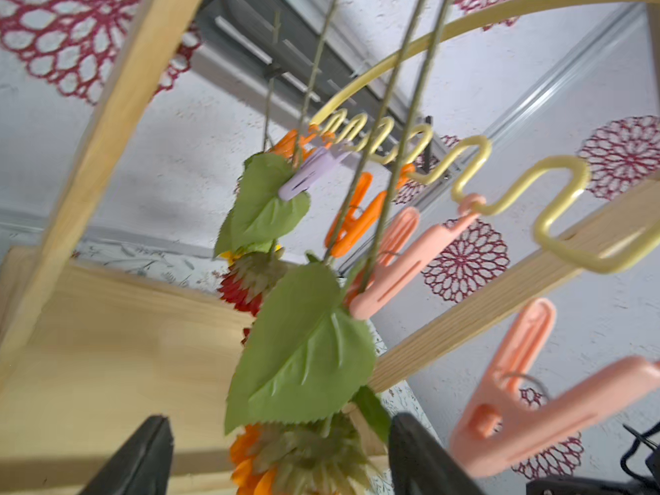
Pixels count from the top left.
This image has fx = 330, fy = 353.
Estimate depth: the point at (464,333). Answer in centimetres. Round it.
Roughly 52 cm from the viewpoint.
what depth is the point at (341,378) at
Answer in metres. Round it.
Maybe 0.17 m.
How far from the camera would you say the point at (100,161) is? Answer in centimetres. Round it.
16 cm from the camera.
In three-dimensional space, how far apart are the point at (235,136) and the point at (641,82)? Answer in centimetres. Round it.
About 83 cm.
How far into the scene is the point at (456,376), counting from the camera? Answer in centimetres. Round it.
Close to 86 cm.
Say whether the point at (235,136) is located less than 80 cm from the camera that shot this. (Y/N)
Y
